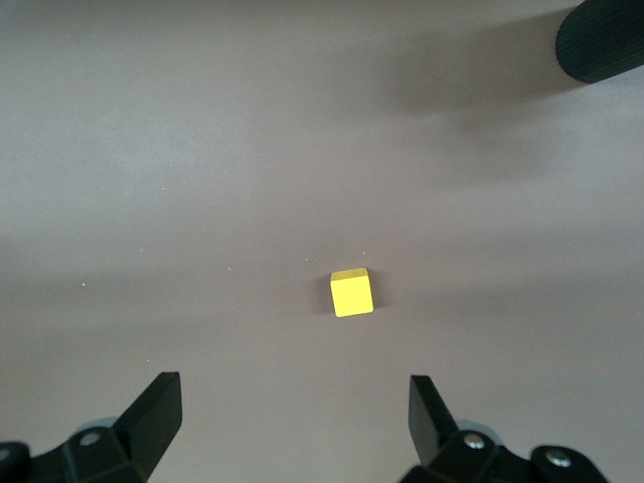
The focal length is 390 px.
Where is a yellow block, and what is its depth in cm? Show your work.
Location: (349, 284)
Edges: (347, 270), (355, 314)
Apparent size = √((355 - 347)² + (314 - 270)²) = 45 px
True size ≈ 6.0 cm
Depth = focal length · true size / apparent size = 390 · 6.0 / 45 = 52.0 cm
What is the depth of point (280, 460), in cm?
59.8
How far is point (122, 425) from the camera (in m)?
0.114
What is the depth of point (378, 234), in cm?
53.2
